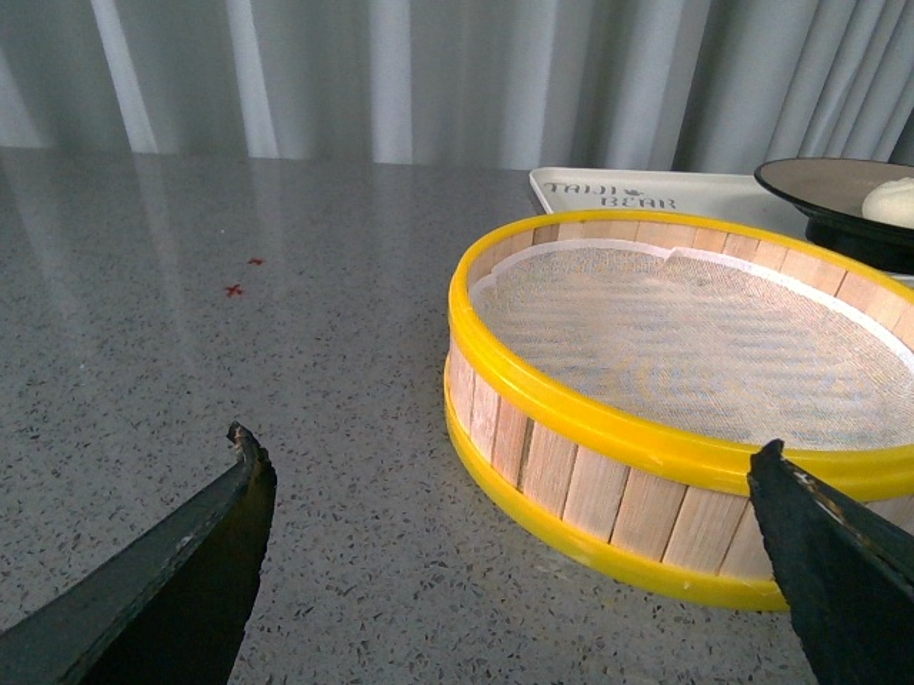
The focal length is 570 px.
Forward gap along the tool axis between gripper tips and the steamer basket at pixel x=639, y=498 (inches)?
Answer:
about 2.3in
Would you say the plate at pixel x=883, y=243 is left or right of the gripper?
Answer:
right
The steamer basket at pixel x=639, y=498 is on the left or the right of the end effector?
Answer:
right
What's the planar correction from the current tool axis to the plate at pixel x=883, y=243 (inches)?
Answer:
right: 11.8in; down: 2.6in
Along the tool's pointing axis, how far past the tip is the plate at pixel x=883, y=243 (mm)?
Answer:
about 313mm
